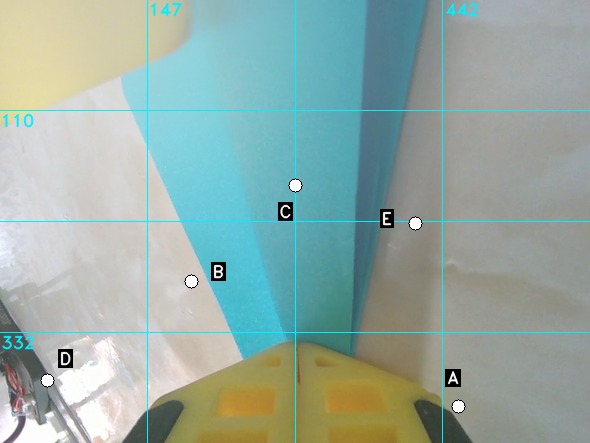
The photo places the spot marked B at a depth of 0.121 m.
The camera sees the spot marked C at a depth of 0.080 m.
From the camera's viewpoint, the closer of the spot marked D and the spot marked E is the spot marked E.
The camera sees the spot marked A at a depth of 0.069 m.
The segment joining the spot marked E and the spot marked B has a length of 0.081 m.
